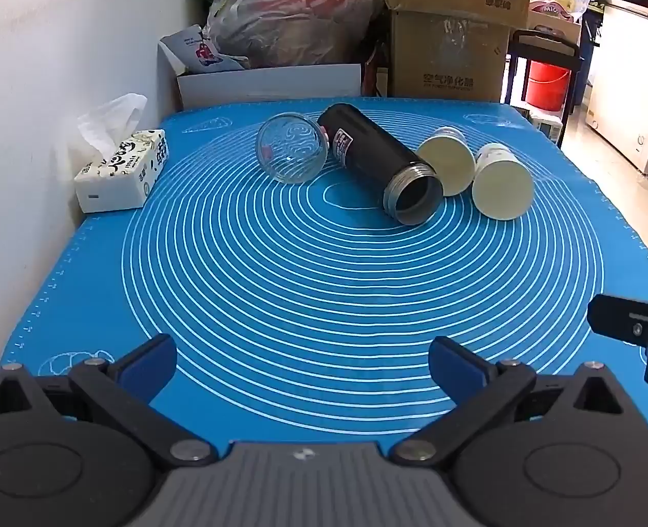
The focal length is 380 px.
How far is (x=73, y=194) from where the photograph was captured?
0.402 meters

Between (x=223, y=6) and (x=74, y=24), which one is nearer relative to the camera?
(x=74, y=24)

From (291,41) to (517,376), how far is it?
2.382ft

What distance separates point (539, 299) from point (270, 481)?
0.313m

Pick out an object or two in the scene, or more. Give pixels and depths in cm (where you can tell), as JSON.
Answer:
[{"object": "blue mat", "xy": [304, 302], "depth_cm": 30.7}, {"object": "clear glass cup", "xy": [292, 147]}, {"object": "black thermos cup", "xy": [381, 164], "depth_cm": 36.2}, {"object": "tissue box", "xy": [121, 171], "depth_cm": 38.5}]

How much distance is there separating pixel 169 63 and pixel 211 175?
0.388 meters

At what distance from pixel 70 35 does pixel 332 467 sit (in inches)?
21.19

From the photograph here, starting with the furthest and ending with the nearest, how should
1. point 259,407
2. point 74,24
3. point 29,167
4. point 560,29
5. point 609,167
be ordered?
point 609,167 → point 560,29 → point 74,24 → point 29,167 → point 259,407

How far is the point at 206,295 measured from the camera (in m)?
0.314

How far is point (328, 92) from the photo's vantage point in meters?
0.666

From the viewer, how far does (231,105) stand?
67.0cm

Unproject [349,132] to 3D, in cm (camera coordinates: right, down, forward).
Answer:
(3.0, -14.8, 41.4)

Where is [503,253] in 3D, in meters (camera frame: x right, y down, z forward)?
(0.174, -0.008, 0.341)

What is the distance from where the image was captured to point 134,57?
0.519 meters

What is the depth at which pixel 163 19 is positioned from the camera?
1.951 feet

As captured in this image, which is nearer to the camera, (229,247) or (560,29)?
(229,247)

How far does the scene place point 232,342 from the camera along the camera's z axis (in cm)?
27.8

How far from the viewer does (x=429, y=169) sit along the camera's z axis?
1.124 ft
